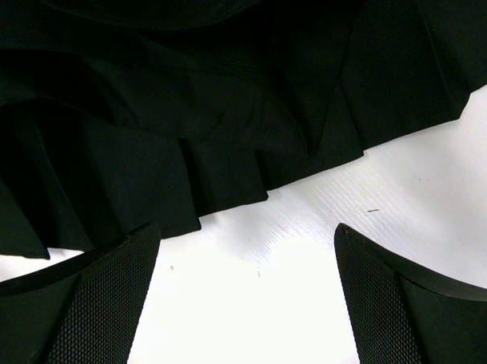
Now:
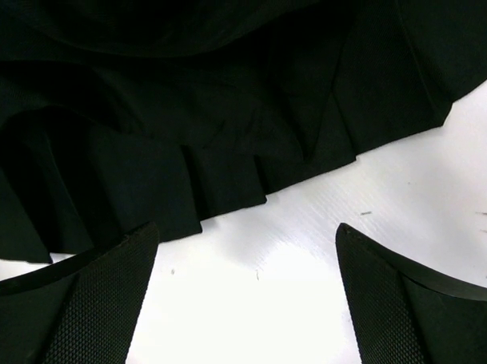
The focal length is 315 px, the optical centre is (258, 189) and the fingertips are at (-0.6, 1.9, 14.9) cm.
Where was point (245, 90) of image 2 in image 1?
[245, 79]
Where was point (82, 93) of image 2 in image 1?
[72, 83]
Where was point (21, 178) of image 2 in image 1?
[12, 172]
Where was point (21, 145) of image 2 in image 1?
[12, 137]
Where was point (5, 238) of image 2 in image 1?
out of view
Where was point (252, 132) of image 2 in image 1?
[252, 125]
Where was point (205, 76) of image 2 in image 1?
[201, 63]
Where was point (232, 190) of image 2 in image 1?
[232, 186]
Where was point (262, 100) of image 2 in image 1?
[263, 90]
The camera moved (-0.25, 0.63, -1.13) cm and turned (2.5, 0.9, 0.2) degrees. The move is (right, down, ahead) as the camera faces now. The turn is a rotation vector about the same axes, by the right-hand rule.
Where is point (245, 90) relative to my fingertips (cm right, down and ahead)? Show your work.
In image 1: (245, 79)
Lens distortion: small
Without the rotation = (245, 79) rotated by (-2.5, -0.9, -0.2) degrees = (240, 94)
Shift in x = 240 - 245 = -5 px, too small to triangulate
Depth ≈ 19.7 cm
Right of the camera = (x - centre x) * depth / focal length = (245 - 258) * 19.7 / 315 = -0.8 cm
Down from the camera = (y - centre y) * depth / focal length = (90 - 189) * 19.7 / 315 = -6.2 cm
From the fingertips = (right, down, depth) - fingertips = (-0.8, -6.2, 19.7) - (-0.6, 1.9, 14.9) = (-0.2, -8.1, 4.8) cm
Between the fingers? no
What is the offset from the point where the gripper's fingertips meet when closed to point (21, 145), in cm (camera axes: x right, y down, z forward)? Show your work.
In image 1: (12, 137)
Lens distortion: small
Without the rotation = (12, 137) rotated by (-2.5, -0.9, -0.2) degrees = (5, 151)
Shift in x = 5 - 21 = -16 px
Pixels from centre = 5 - 258 = -253 px
Depth = (focal length * move right - pixels from centre * move ahead) / shift = (315 * (-0.25) - (-253) * (-1.13)) / (-16) = (-78.75 - 285.89) / (-16) = -364.64 / (-16) = 22.8 cm
Right of the camera ≈ -17.4 cm
Down from the camera ≈ -3.2 cm
From the fingertips = (right, down, depth) - fingertips = (-17.4, -3.2, 22.8) - (-0.6, 1.9, 14.9) = (-16.8, -5.1, 7.9) cm
Between the fingers? no
